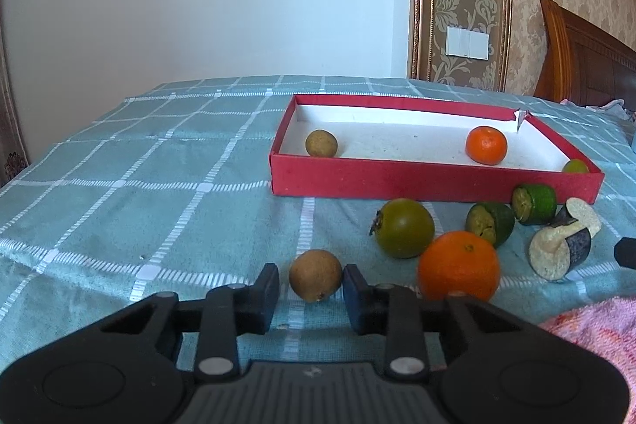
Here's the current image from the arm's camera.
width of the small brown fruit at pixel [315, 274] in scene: 3 cm
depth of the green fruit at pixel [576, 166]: 24 cm
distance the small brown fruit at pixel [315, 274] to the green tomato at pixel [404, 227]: 6 cm
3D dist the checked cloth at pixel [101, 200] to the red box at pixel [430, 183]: 27 cm
